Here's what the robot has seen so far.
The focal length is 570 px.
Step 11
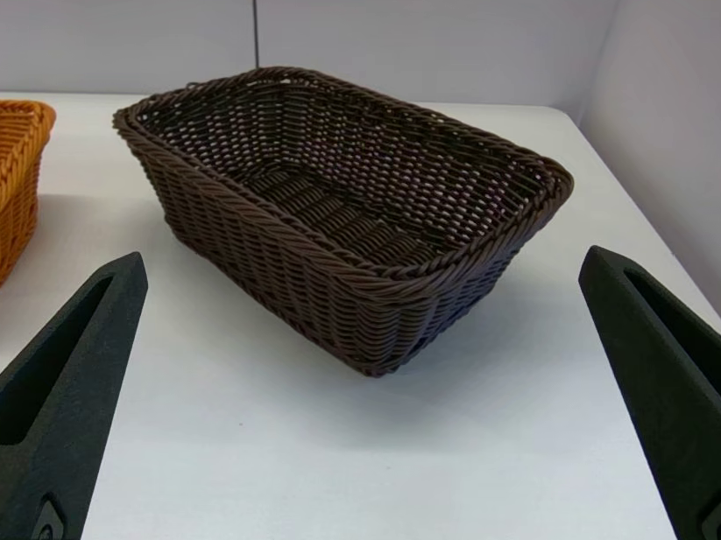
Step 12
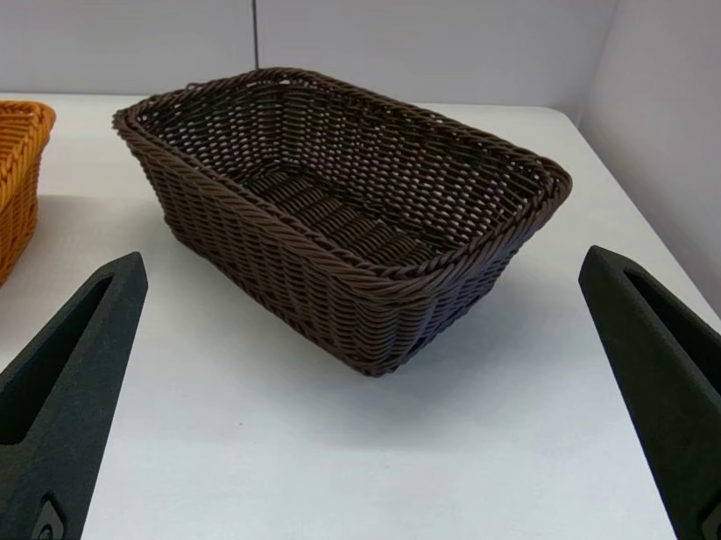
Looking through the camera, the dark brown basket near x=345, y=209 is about 48.2 cm away.
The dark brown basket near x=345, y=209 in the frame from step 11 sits 48.1 cm from the camera.
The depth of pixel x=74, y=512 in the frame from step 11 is 8.0 cm.
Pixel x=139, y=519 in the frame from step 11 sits 25.6 cm from the camera.
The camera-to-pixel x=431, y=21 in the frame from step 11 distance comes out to 65.0 cm.
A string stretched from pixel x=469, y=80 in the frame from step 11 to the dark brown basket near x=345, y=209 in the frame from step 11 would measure 30.6 cm.
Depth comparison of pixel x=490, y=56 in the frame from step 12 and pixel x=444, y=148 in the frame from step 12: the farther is pixel x=490, y=56 in the frame from step 12.
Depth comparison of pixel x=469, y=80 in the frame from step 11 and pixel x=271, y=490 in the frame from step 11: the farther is pixel x=469, y=80 in the frame from step 11.
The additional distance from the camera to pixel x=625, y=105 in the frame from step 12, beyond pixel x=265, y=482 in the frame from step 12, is 34.2 cm.
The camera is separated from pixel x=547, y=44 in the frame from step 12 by 66.8 cm.
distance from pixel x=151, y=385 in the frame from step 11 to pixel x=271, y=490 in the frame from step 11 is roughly 10.3 cm
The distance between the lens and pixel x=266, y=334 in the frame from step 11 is 36.3 cm.
